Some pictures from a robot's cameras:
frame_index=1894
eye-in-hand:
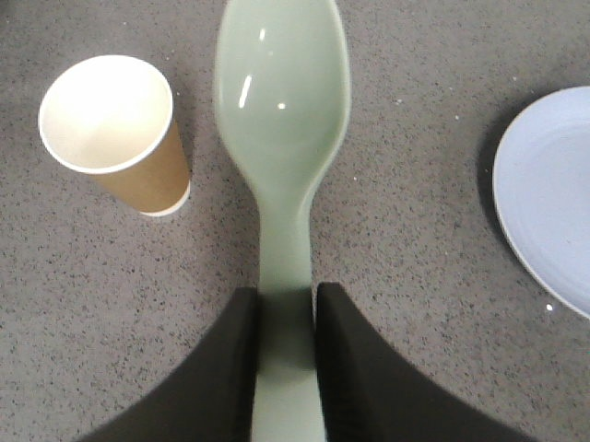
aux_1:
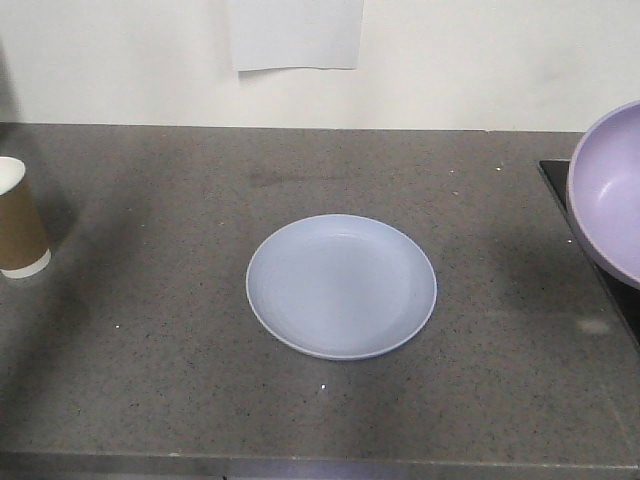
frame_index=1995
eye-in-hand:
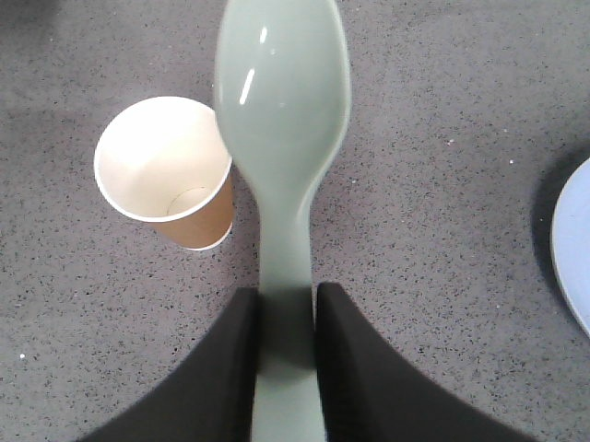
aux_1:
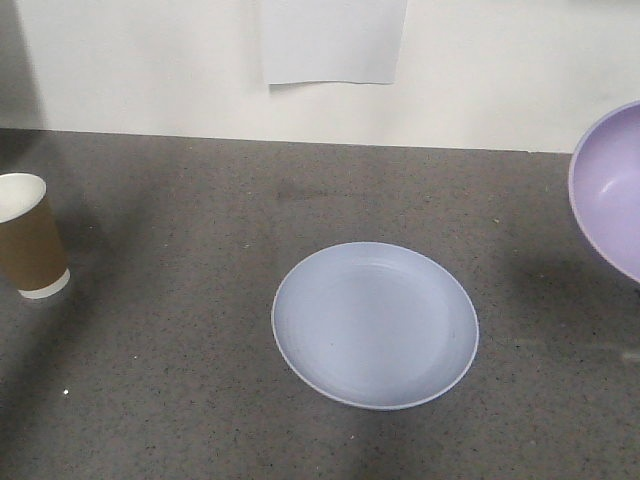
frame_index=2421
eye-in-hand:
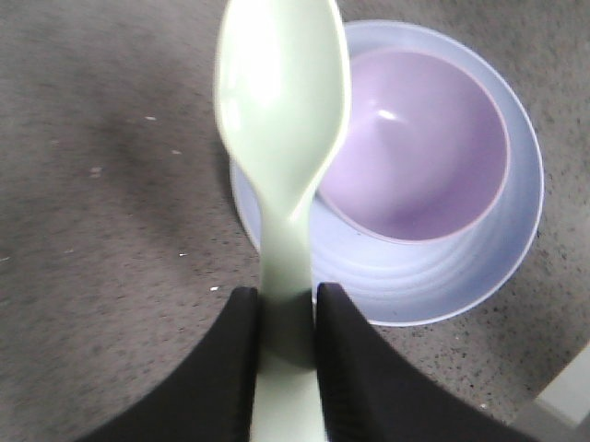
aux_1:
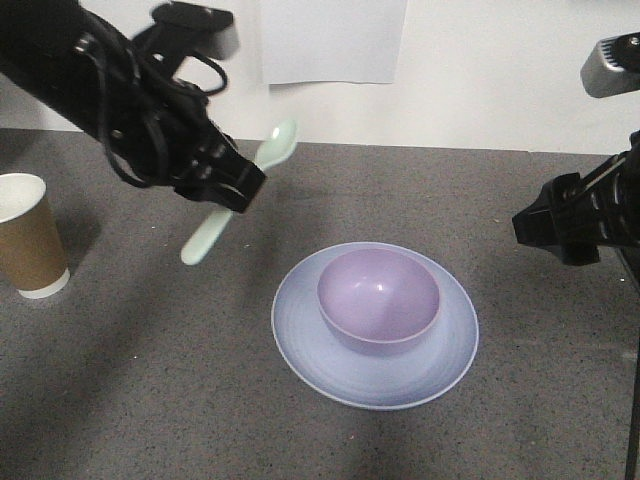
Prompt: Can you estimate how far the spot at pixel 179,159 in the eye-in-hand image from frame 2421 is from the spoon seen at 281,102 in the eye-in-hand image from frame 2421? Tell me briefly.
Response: Estimated: 22.0 cm.

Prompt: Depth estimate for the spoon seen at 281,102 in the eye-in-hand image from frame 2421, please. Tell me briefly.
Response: Roughly 13.1 cm.

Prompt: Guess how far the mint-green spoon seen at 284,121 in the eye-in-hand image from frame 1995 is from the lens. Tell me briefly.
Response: 15.6 cm or so.

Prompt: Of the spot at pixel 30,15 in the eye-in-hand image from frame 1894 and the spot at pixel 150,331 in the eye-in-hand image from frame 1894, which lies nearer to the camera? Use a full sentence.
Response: The spot at pixel 150,331 in the eye-in-hand image from frame 1894 is closer.

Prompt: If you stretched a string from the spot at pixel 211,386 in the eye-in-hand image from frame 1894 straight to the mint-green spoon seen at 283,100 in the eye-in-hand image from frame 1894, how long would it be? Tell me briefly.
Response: Roughly 10.8 cm in a straight line.

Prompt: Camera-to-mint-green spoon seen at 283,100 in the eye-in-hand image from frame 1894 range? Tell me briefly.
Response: 15.9 cm, roughly.

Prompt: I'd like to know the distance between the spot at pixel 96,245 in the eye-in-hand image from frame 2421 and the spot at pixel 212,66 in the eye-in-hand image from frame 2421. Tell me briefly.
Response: It comes to 16.2 cm.

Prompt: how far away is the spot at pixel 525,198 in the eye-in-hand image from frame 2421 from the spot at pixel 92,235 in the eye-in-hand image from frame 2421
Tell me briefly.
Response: My estimate is 31.4 cm.

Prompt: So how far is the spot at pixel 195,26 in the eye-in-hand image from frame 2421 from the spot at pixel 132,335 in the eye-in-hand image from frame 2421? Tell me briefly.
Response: It comes to 23.9 cm.

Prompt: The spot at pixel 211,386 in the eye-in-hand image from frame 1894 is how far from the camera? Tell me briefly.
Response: Approximately 7.2 cm.

